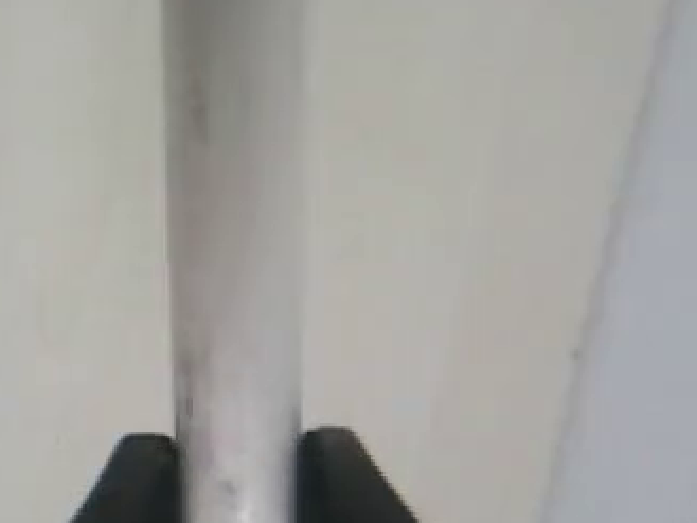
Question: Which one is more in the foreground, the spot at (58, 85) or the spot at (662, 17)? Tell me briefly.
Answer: The spot at (58, 85) is the nearer one.

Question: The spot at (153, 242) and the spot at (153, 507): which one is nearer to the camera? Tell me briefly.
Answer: That's the spot at (153, 507).

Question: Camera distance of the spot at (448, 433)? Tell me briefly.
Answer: Around 28.9cm.

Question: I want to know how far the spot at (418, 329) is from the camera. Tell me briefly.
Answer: 27.0cm, roughly.

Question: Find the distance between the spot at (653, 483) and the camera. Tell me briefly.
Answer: About 29.6cm.

